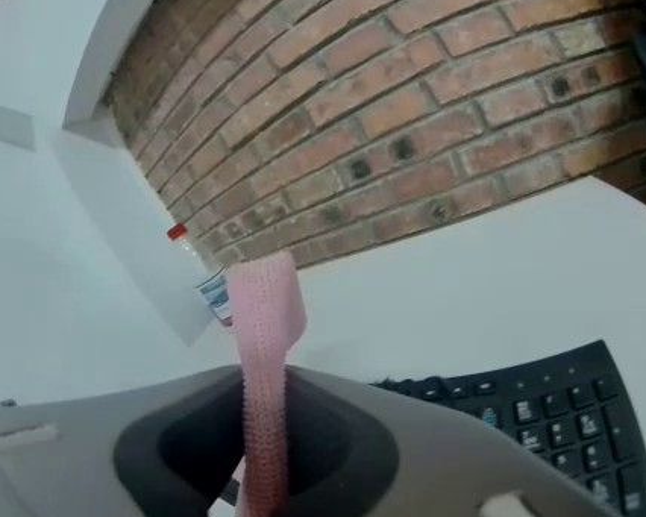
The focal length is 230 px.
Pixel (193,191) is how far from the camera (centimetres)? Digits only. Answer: 50
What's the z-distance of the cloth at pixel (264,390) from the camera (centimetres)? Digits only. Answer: 8
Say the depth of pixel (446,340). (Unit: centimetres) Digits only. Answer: 22
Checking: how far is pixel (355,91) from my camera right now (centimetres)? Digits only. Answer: 32
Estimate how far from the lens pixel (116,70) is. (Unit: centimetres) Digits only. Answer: 34
